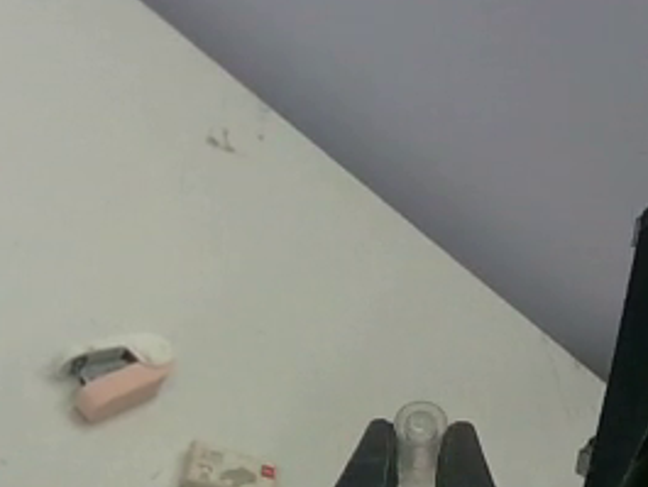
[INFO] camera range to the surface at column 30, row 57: 78.7 cm
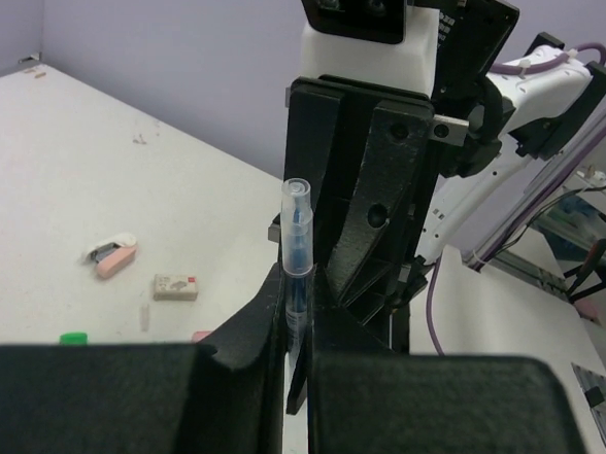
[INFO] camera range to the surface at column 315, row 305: 10.2 cm
